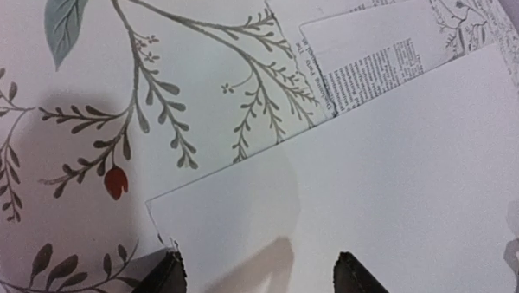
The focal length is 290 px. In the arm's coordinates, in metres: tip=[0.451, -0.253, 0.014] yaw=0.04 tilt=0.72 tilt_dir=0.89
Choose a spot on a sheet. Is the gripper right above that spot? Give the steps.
Sheet: at (407, 183)
Where the gripper would land: (237, 253)
Error right in the image ~ 0.113 m
Error up in the image ~ 0.018 m
Image right, in the arm's axes = (cos(yaw), sin(yaw)) = (cos(0.04), sin(0.04)) = (0.999, 0.040)
Image up, in the arm's axes = (-sin(yaw), cos(yaw)) = (-0.040, 0.999)
Move = error right * image right + error up * image up = 0.113 * (0.999, 0.040) + 0.018 * (-0.040, 0.999) = (0.112, 0.023) m
Target = tip + move = (0.451, -0.253) + (0.112, 0.023) = (0.563, -0.230) m
Length of the move = sqrt(0.112**2 + 0.023**2) = 0.114 m
Lined up (within 0.02 m)? 0.114 >= 0.02, so no
